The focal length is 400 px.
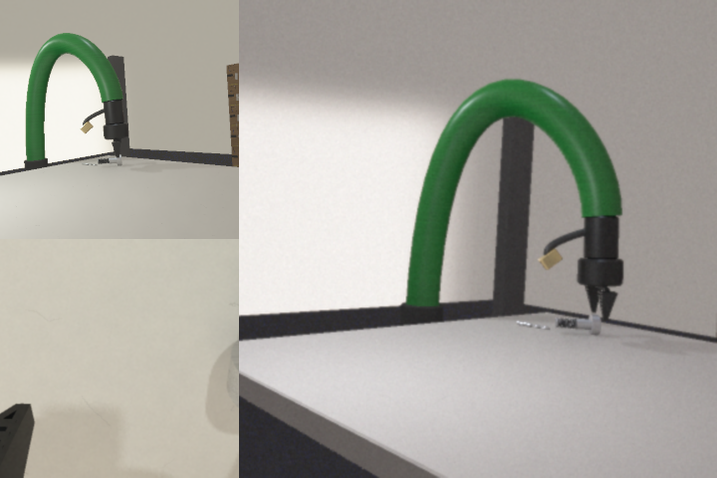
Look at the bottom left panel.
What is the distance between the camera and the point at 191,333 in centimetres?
14.9

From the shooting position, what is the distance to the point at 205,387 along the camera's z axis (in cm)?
16.5

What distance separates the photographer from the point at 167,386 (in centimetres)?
16.5

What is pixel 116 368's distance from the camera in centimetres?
16.1

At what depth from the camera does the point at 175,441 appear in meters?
0.18
